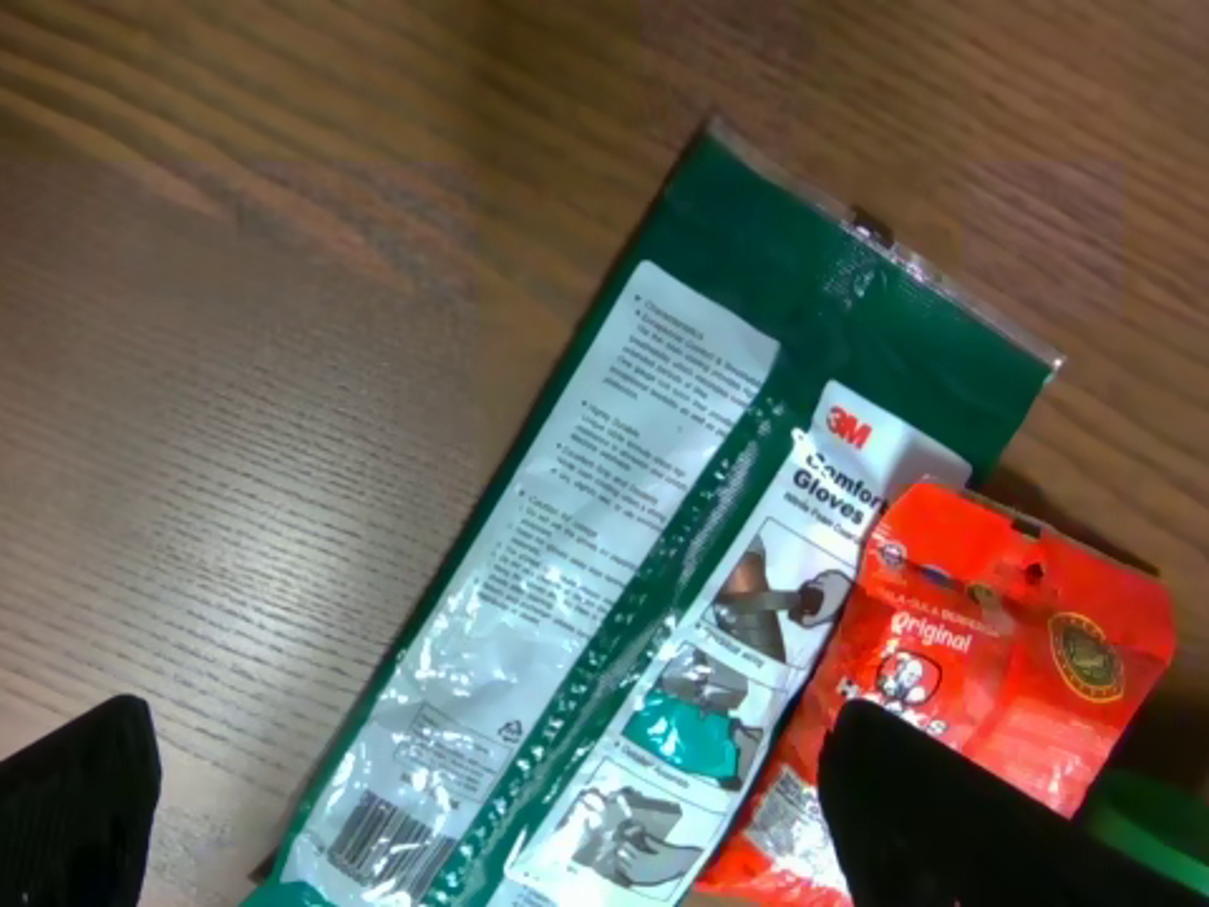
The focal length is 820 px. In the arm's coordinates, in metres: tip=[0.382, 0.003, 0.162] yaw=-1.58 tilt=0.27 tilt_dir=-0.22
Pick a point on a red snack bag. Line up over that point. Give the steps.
Red snack bag: at (996, 643)
Where the gripper would land: (450, 458)
Gap right in the picture ≈ 0.166 m
Gap up in the picture ≈ -0.051 m
Picture right, in the arm's axes = (cos(yaw), sin(yaw)) = (cos(-1.58), sin(-1.58)) = (-0.009, -1.000)
Picture up, in the arm's axes = (-sin(yaw), cos(yaw)) = (1.000, -0.009)
Move = gap right · picture right + gap up · picture up = 0.166 · (-0.009, -1.000) + (-0.051) · (1.000, -0.009) = (-0.052, -0.166) m
New position = tip + move = (0.382, 0.003) + (-0.052, -0.166) = (0.330, -0.163) m
Distance to move = √((-0.052)² + (-0.166)²) = 0.174 m
Already lined up (within 0.02 m)? 0.174 ≥ 0.02, so no
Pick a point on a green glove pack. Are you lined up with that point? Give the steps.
Green glove pack: at (681, 505)
Where the gripper would land: (450, 458)
Gap right in the picture ≈ 0.072 m
Gap up in the picture ≈ -0.012 m
Picture right, in the arm's axes = (cos(yaw), sin(yaw)) = (cos(-1.58), sin(-1.58)) = (-0.009, -1.000)
Picture up, in the arm's axes = (-sin(yaw), cos(yaw)) = (1.000, -0.009)
Move = gap right · picture right + gap up · picture up = 0.072 · (-0.009, -1.000) + (-0.012) · (1.000, -0.009) = (-0.013, -0.072) m
New position = tip + move = (0.382, 0.003) + (-0.013, -0.072) = (0.369, -0.069) m
Distance to move = √((-0.013)² + (-0.072)²) = 0.073 m
Lined up (within 0.02 m)? 0.073 ≥ 0.02, so no
